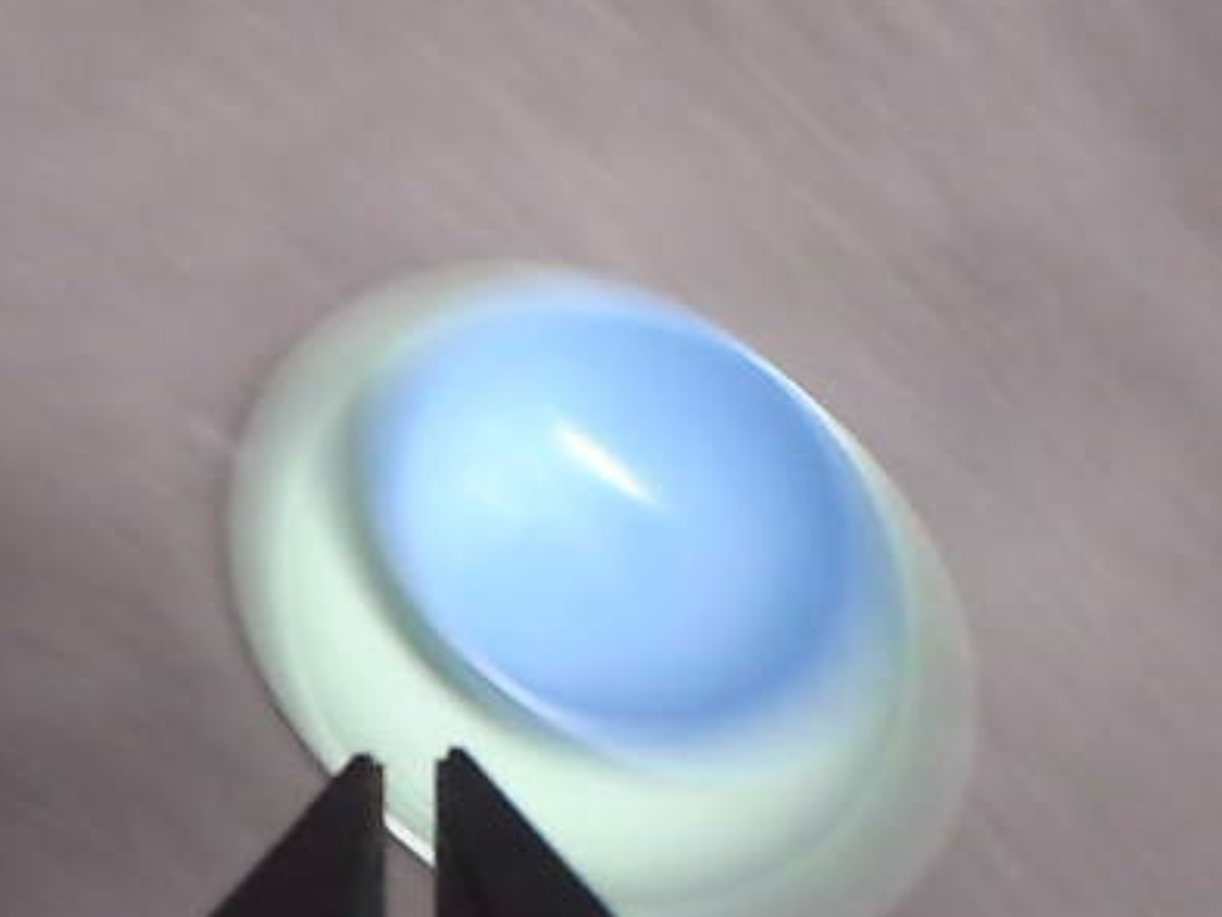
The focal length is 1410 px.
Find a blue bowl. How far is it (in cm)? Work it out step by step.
Location: (620, 523)
Edges: (428, 334), (793, 698)
Span in the image = sqrt((793 - 428)^2 + (698 - 334)^2) = 515 px
True span ≈ 16.1 cm
Depth = focal length * true span / span in the image = 1410 * 16.1 / 515 = 44.1 cm
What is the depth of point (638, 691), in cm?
39.9
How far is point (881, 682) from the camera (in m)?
0.423
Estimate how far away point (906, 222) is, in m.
0.528
